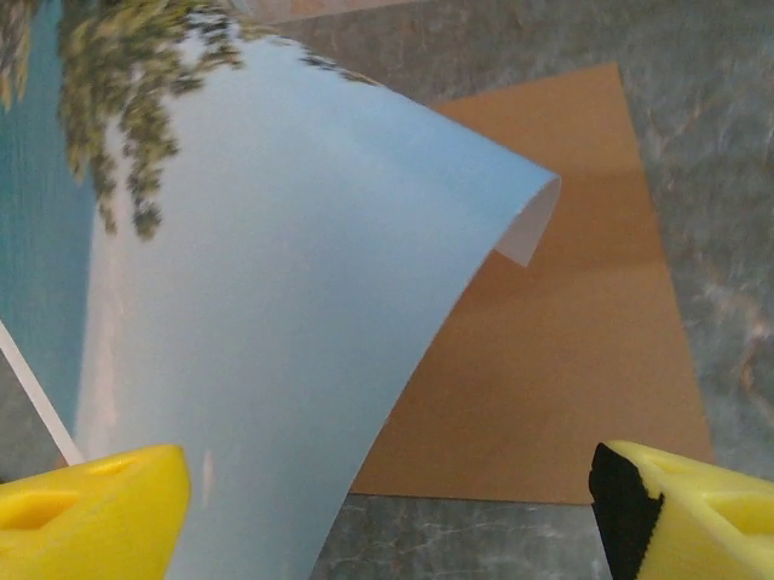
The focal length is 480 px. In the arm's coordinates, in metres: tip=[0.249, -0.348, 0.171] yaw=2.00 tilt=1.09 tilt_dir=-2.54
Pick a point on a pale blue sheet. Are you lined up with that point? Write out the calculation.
Pale blue sheet: at (267, 314)
Where the gripper would land if it went straight down: (504, 554)
Gap right in the picture ≈ -0.036 m
Gap up in the picture ≈ 0.045 m
Picture right, in the arm's axes = (cos(yaw), sin(yaw)) = (cos(2.00), sin(2.00)) = (-0.416, 0.909)
Picture up, in the arm's axes = (-sin(yaw), cos(yaw)) = (-0.909, -0.416)
Move = gap right × picture right + gap up × picture up = -0.036 × (-0.416, 0.909) + 0.045 × (-0.909, -0.416) = (-0.026, -0.051) m
Goal = tip + move = (0.249, -0.348) + (-0.026, -0.051) = (0.223, -0.399) m
Length of the move = √((-0.026)² + (-0.051)²) = 0.057 m
Lined up (within 0.02 m)? 0.057 ≥ 0.02, so no
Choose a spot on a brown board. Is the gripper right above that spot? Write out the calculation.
Brown board: at (569, 364)
Where the gripper would land if it went straight down: (504, 554)
Gap right in the picture ≈ 0.047 m
Gap up in the picture ≈ 0.085 m
Picture right, in the arm's axes = (cos(yaw), sin(yaw)) = (cos(2.00), sin(2.00)) = (-0.416, 0.909)
Picture up, in the arm's axes = (-sin(yaw), cos(yaw)) = (-0.909, -0.416)
Move = gap right × picture right + gap up × picture up = 0.047 × (-0.416, 0.909) + 0.085 × (-0.909, -0.416) = (-0.097, 0.007) m
Goal = tip + move = (0.249, -0.348) + (-0.097, 0.007) = (0.152, -0.341) m
Length of the move = √((-0.097)² + 0.007²) = 0.097 m
Lined up (within 0.02 m)? 0.097 ≥ 0.02, so no
